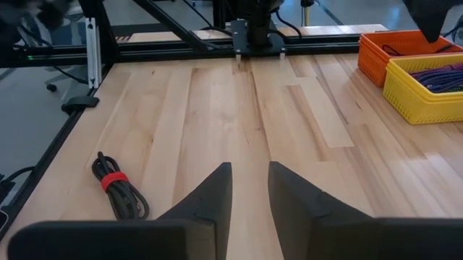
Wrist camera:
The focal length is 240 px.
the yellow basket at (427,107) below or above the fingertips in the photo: above
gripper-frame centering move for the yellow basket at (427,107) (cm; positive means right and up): (29.2, -3.5)
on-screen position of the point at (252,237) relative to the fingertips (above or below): below
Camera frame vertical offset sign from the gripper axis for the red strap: down
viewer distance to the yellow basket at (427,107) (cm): 35.6
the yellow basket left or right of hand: right
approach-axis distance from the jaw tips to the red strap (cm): 16.6
